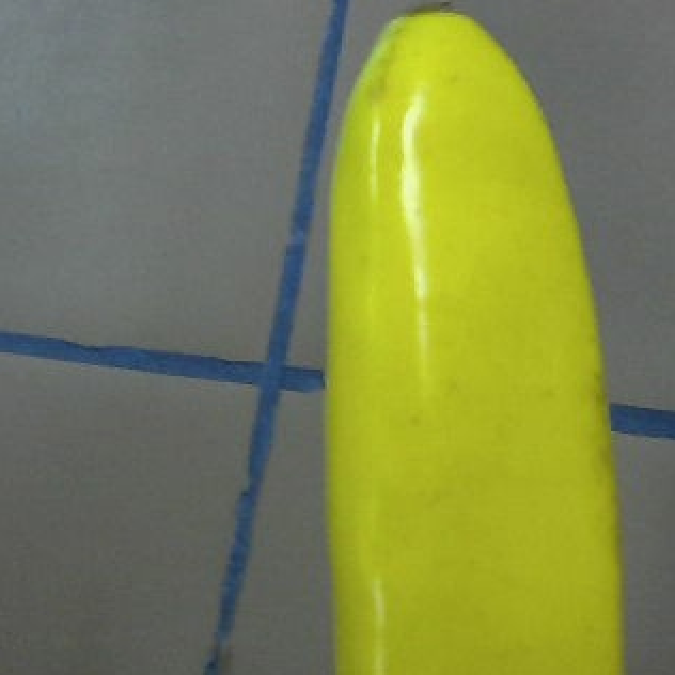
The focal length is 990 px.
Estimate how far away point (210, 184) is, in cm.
45.6
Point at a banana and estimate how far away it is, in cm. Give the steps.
Location: (473, 498)
Edge pixels: (327, 407), (603, 394)
Apparent span = sqrt((603 - 327)^2 + (407 - 394)^2) = 276 px
Real span: about 3.5 cm
Distance = focal length * real span / apparent span = 990 * 3.5 / 276 = 12.6 cm
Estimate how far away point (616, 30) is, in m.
0.40
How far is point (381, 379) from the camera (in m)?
0.12
